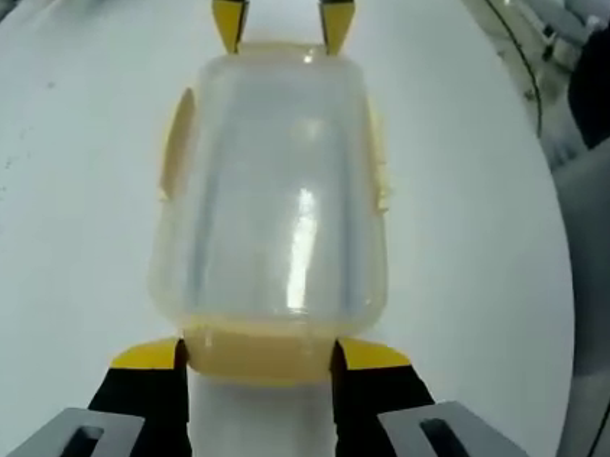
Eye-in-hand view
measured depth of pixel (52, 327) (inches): 6.9
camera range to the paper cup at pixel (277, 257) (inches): can't see any paper cup
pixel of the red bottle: red bottle not visible
